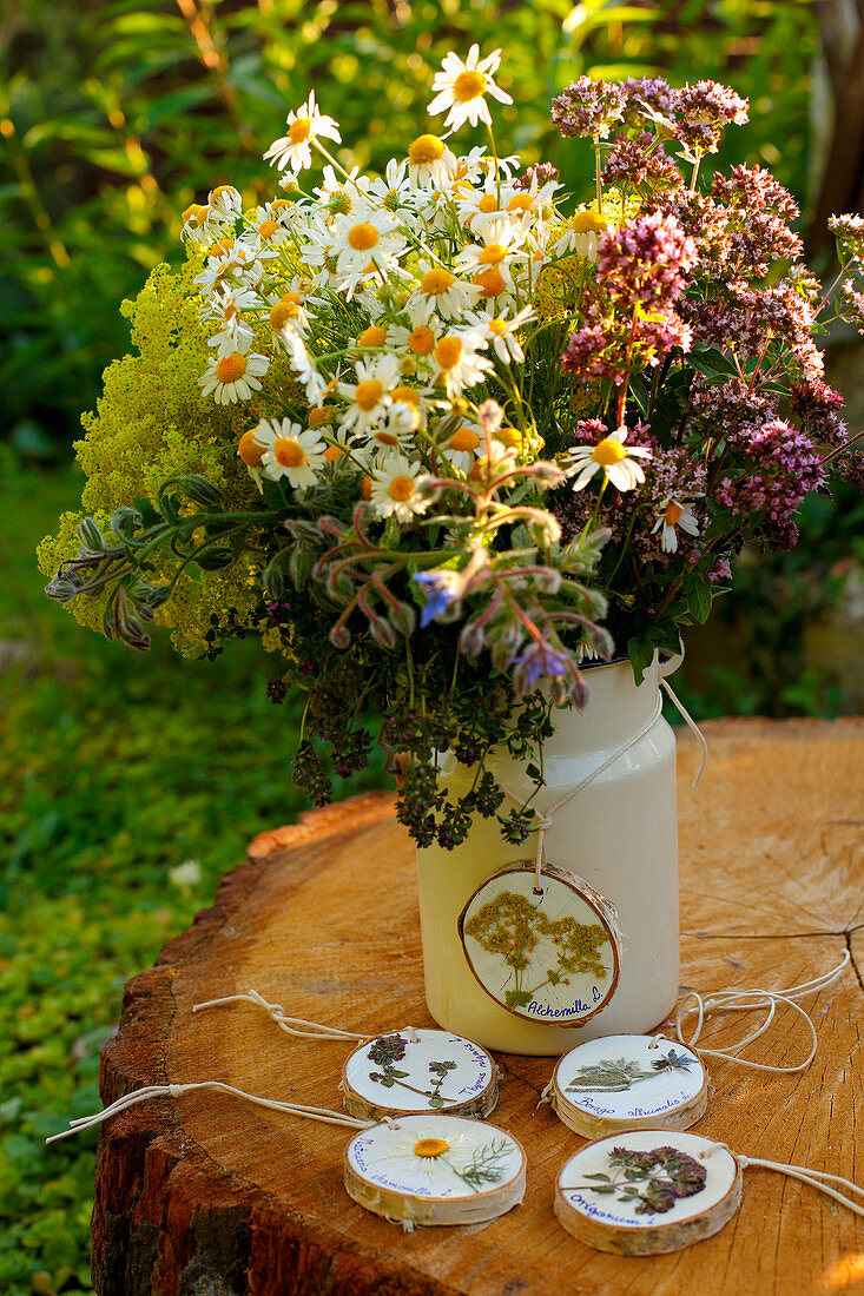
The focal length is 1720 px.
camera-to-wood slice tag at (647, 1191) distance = 45 centimeters
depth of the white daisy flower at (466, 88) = 48 centimeters
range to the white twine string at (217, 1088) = 52 centimeters
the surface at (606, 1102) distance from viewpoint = 49 centimeters
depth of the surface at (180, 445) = 50 centimeters
